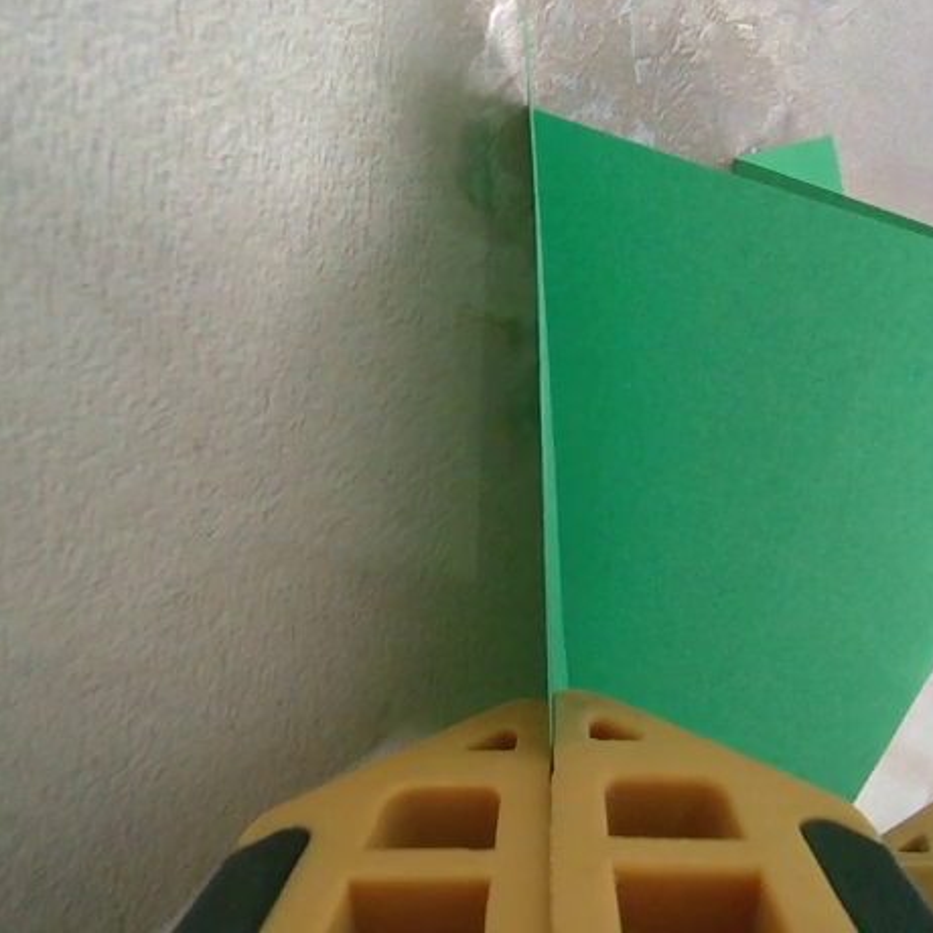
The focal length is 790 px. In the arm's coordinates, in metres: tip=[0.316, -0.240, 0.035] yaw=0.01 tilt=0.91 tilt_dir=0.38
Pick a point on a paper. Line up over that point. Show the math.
Paper: pixel (814, 406)
Going straight down, the gripper lands at: (441, 682)
Gap right in the image ~ 0.044 m
Gap up in the image ~ 0.036 m
Image right, in the arm's axes = (cos(yaw), sin(yaw)) = (cos(0.01), sin(0.01)) = (1.000, 0.010)
Image up, in the arm's axes = (-sin(yaw), cos(yaw)) = (-0.010, 1.000)
Move = gap right * image right + gap up * image up = 0.044 * (1.000, 0.010) + 0.036 * (-0.010, 1.000) = (0.044, 0.036) m
Target = tip + move = (0.316, -0.240) + (0.044, 0.036) = (0.360, -0.204) m
Length of the move = sqrt(0.044**2 + 0.036**2) = 0.057 m
Lined up already (within 0.02 m)? 0.057 >= 0.02, so no
